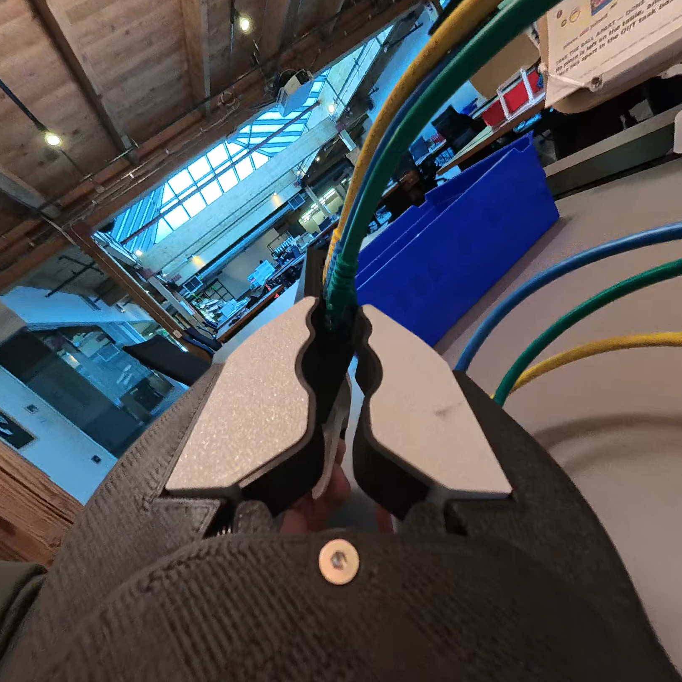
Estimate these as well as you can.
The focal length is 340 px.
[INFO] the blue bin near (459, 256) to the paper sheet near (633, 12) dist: 24.7 cm
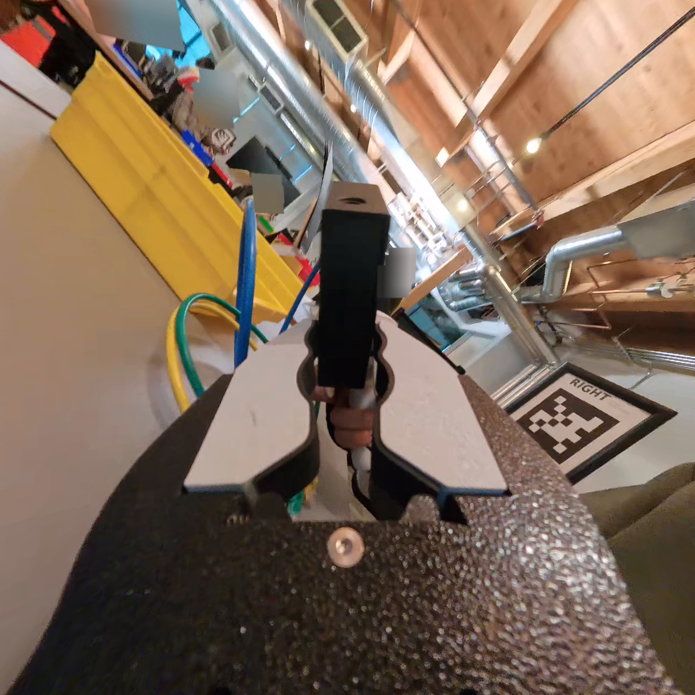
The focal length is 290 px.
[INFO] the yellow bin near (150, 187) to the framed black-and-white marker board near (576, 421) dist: 88.0 cm
